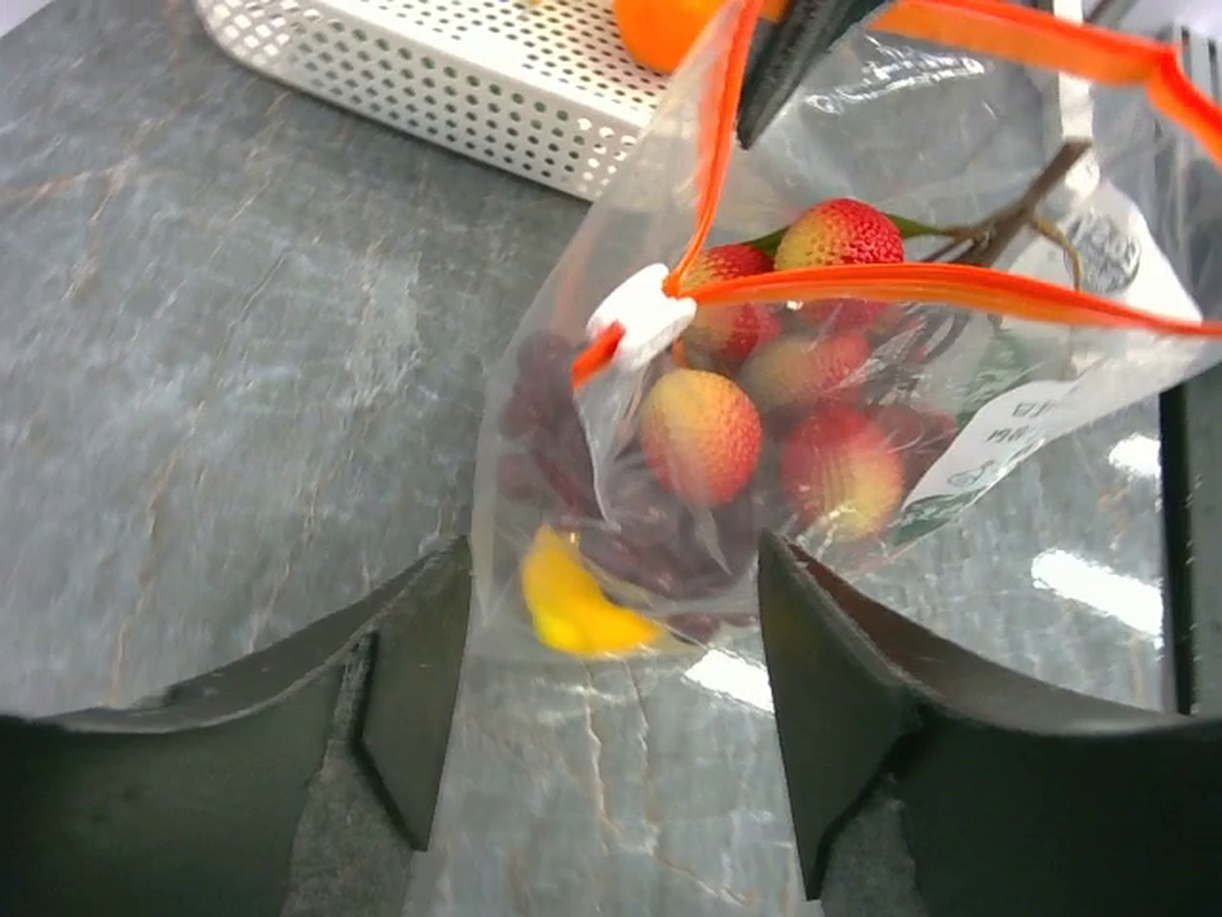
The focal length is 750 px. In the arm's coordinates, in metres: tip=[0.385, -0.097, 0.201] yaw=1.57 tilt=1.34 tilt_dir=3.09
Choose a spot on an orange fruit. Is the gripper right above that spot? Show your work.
Orange fruit: at (659, 29)
Going straight down, the gripper lands at: (532, 699)
Gap right in the picture ≈ 0.055 m
Gap up in the picture ≈ 0.388 m
Picture right, in the arm's axes = (cos(yaw), sin(yaw)) = (cos(1.57), sin(1.57)) = (0.001, 1.000)
Picture up, in the arm's axes = (-sin(yaw), cos(yaw)) = (-1.000, 0.001)
Move = gap right × picture right + gap up × picture up = 0.055 × (0.001, 1.000) + 0.388 × (-1.000, 0.001) = (-0.388, 0.055) m
Target = tip + move = (0.385, -0.097) + (-0.388, 0.055) = (-0.003, -0.042) m
Length of the move = √((-0.388)² + 0.055²) = 0.392 m
Lined up (within 0.02 m)? 0.392 ≥ 0.02, so no
